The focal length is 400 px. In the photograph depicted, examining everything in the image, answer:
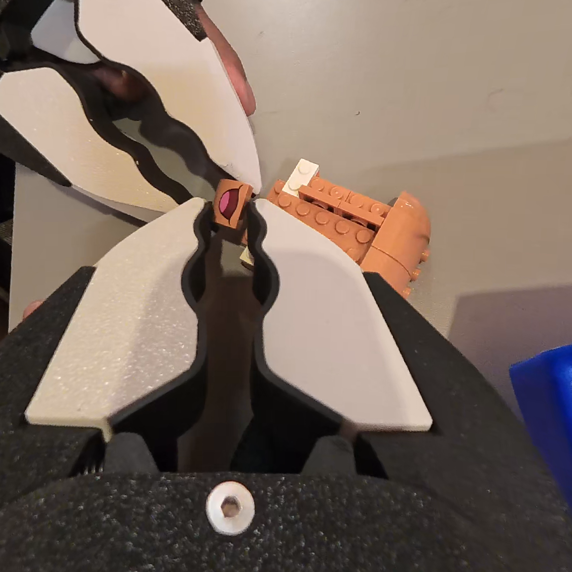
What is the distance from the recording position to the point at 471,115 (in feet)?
0.571

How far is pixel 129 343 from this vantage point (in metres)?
0.075

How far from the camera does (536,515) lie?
0.209 ft

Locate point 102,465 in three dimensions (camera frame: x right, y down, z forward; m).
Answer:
(-0.030, 0.028, 0.064)

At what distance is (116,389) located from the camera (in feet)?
0.222

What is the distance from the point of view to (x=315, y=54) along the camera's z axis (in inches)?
7.50

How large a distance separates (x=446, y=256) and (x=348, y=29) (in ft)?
0.410

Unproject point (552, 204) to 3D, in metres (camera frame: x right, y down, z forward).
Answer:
(0.098, -0.032, 0.162)

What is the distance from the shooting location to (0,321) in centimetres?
21.8

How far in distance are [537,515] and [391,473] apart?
1.9cm

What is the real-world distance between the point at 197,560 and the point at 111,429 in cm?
2.4

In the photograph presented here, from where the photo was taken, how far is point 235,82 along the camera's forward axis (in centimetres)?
14.6

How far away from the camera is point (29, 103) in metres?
0.120

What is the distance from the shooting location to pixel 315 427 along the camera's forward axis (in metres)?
0.073

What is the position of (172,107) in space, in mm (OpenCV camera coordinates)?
(-39, -61, 125)
